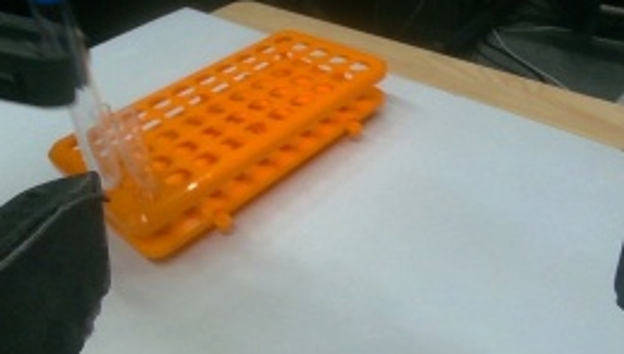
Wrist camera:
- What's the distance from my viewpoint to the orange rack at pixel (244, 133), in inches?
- I'd say 14 in.
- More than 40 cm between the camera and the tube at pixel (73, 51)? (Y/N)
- N
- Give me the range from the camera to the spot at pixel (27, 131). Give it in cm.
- Somewhere near 48 cm.
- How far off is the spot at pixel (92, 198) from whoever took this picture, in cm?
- Its depth is about 8 cm.
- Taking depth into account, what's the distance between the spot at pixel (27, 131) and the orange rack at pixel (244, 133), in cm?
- It comes to 25 cm.
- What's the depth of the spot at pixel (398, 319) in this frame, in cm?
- Depth: 29 cm.
